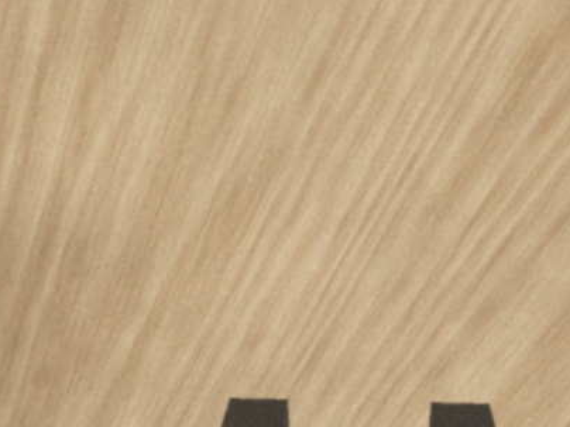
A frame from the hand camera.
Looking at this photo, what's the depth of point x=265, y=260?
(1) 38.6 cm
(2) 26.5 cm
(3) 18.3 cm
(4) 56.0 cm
2

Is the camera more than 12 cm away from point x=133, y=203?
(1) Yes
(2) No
1

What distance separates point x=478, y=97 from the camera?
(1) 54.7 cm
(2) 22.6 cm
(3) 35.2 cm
2

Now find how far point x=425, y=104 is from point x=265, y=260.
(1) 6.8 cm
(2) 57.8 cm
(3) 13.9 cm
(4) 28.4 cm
1

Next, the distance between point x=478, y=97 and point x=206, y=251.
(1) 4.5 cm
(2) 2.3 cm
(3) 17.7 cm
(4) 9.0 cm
4

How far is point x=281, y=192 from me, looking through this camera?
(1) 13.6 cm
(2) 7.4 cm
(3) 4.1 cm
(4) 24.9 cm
4

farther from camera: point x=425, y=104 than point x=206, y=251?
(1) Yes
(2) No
2

